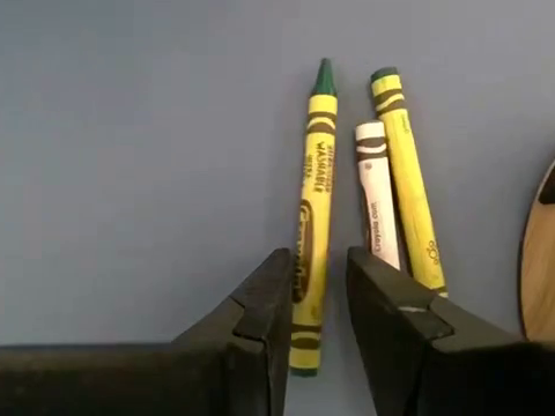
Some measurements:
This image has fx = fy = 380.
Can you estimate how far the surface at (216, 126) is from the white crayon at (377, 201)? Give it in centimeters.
5.2 centimetres
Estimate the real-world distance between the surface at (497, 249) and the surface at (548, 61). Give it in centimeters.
7.1 centimetres
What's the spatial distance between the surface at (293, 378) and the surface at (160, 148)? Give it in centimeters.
7.5 centimetres
